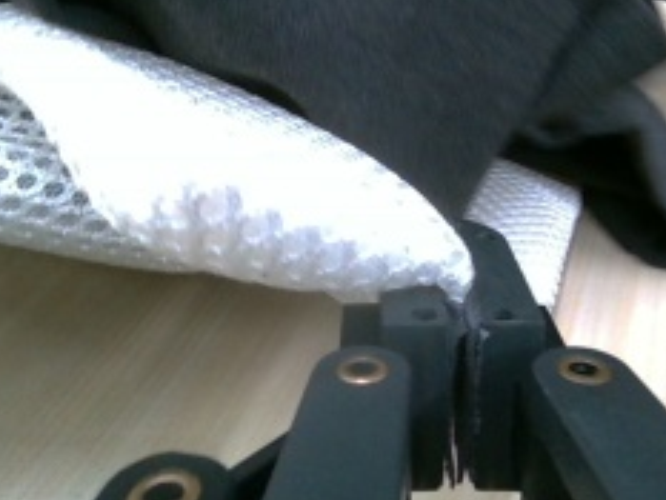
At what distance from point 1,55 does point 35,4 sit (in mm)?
14

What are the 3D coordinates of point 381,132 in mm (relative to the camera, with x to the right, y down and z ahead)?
(12, -29, 150)

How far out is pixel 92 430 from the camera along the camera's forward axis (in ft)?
0.49

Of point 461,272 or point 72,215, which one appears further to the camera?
point 72,215

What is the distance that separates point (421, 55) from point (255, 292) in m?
0.08

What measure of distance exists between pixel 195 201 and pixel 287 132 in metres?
0.02

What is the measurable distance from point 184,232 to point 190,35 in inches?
1.93

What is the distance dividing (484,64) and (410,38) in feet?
0.07

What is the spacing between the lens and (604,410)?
0.06m

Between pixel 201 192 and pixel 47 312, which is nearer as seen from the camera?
pixel 201 192

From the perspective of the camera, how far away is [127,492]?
58 mm

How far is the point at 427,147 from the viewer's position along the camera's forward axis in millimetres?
154

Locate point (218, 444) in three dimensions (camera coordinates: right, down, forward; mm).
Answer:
(-27, 46, 149)

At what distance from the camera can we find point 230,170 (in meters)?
0.12

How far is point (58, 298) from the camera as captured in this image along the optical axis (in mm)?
172

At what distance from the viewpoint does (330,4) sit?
0.14 m

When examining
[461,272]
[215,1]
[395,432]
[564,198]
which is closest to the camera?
[395,432]

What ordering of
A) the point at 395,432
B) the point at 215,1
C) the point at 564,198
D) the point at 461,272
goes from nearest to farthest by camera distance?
the point at 395,432, the point at 461,272, the point at 215,1, the point at 564,198

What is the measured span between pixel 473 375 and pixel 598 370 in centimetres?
1.7

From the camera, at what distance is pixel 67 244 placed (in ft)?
0.51

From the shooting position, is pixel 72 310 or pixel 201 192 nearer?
pixel 201 192

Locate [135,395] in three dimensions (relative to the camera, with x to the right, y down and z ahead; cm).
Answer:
(-4.8, 3.6, 15.7)

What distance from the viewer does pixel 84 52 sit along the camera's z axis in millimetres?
132
